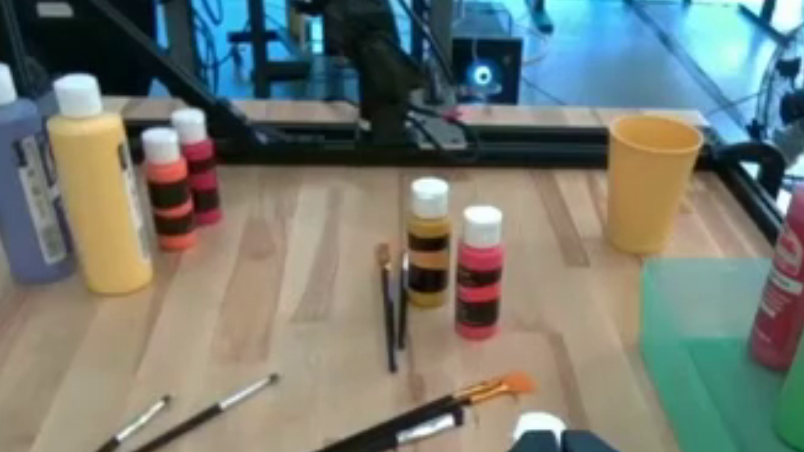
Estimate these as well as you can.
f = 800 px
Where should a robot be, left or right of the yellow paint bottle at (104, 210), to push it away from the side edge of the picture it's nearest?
left

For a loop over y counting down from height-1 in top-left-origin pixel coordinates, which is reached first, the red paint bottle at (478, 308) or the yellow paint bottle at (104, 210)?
the red paint bottle

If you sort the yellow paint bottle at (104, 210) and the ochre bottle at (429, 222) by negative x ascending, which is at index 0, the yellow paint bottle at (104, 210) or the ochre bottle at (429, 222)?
the ochre bottle

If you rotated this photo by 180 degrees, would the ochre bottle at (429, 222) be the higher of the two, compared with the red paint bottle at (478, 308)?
no

